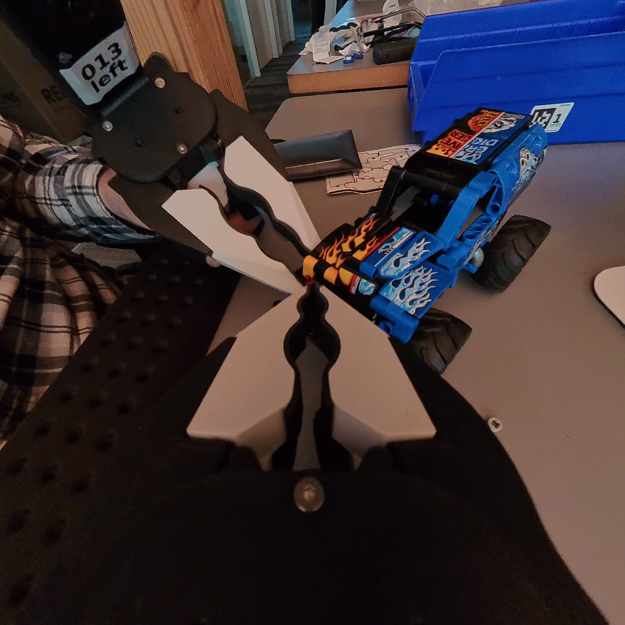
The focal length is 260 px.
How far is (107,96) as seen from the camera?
146 millimetres

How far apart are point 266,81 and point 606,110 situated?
435.2 centimetres

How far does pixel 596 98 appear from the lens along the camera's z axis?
29.1cm

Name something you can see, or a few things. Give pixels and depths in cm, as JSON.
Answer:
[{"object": "black case", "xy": [318, 155], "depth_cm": 35.7}]

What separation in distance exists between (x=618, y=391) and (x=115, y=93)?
1.144 feet

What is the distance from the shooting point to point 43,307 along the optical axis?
232mm

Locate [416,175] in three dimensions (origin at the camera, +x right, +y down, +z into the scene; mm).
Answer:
(55, -73, 140)

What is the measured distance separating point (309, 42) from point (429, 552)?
2.950ft

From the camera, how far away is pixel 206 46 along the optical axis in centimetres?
49.5

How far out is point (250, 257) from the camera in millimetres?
156

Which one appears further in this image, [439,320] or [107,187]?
[107,187]

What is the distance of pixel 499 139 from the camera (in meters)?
0.140

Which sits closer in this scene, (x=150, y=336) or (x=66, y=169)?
(x=150, y=336)

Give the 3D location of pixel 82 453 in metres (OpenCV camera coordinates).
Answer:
(-0.139, 0.085, 0.158)

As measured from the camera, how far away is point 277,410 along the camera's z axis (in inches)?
2.72

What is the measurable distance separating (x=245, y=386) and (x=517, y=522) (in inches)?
2.59

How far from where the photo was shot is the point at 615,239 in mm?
235

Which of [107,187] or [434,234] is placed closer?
[434,234]
